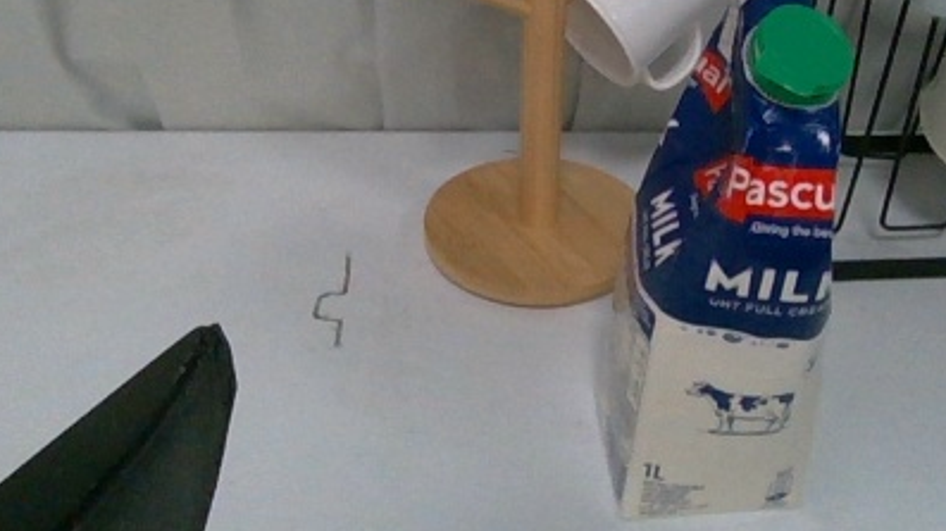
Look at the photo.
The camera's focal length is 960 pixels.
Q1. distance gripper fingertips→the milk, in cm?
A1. 21.2 centimeters

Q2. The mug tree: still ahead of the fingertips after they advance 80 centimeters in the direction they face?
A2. No

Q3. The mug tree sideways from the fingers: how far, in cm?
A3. Left: 0.2 centimeters

